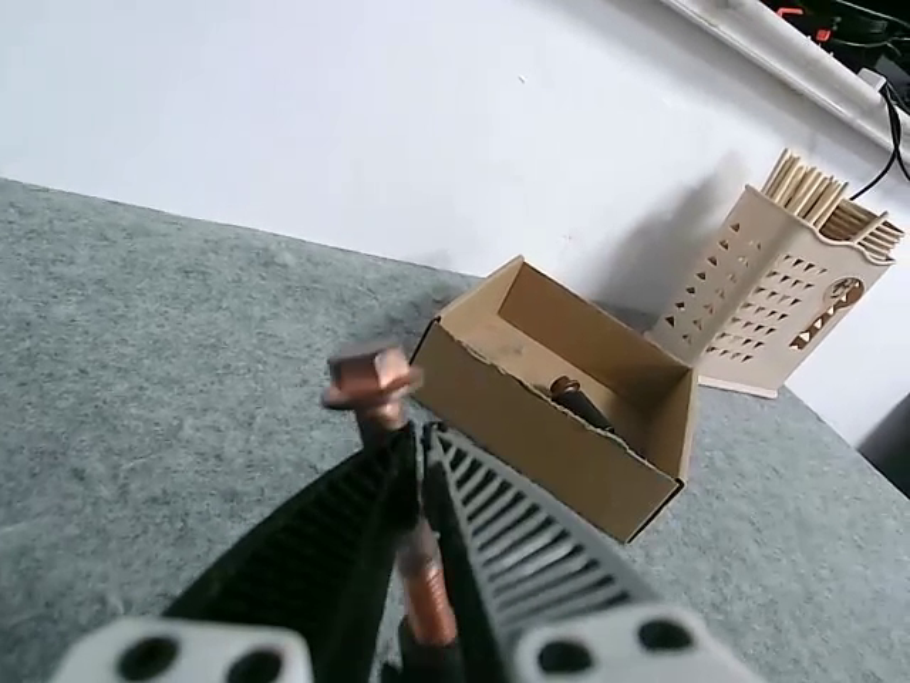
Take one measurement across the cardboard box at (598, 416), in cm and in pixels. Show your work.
True size ≈ 14.9 cm
Edge pixels: (441, 311), (686, 475)
Size in the image = √((686 − 441)² + (475 − 311)²) = 295 px
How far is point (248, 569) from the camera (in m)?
0.09
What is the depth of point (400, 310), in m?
0.43
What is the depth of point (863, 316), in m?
0.77
